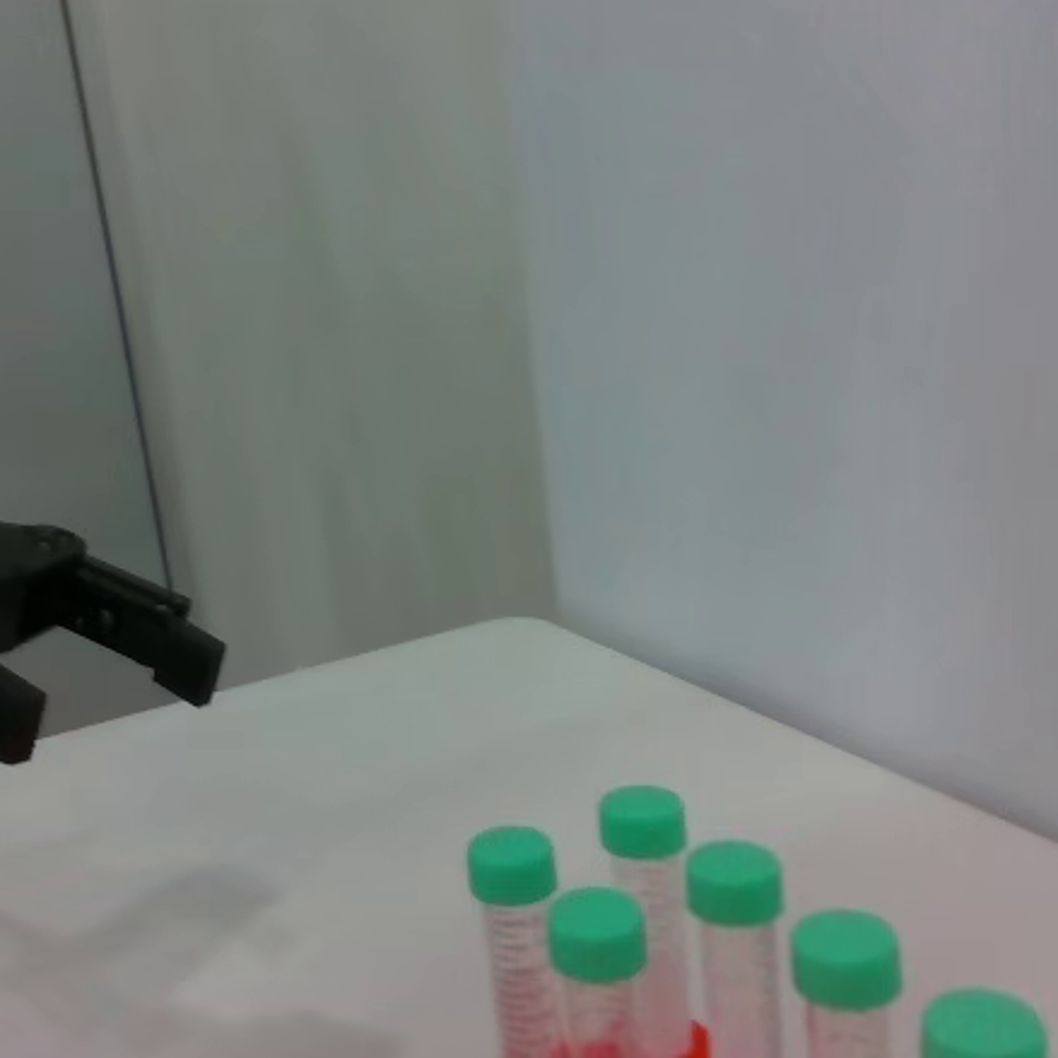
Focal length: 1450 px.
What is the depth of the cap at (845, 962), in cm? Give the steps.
Actual size ≈ 1.9 cm
Endpoints: (845, 912), (845, 1008)
Apparent size = 1008 − 912 = 96 px
Depth = focal length × actual size / apparent size = 1450 × 1.9 / 96 = 28.7 cm
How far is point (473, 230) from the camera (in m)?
0.98
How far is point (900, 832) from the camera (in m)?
0.60
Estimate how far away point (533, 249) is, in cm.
82.3
